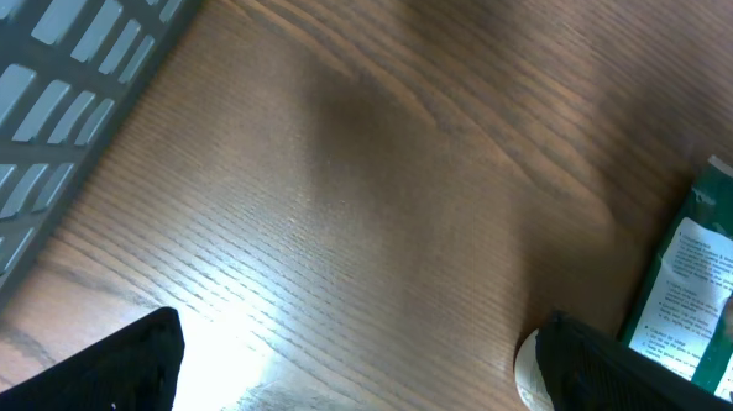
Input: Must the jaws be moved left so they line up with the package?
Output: no
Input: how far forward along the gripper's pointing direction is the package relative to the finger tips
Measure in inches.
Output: about 5.0 inches
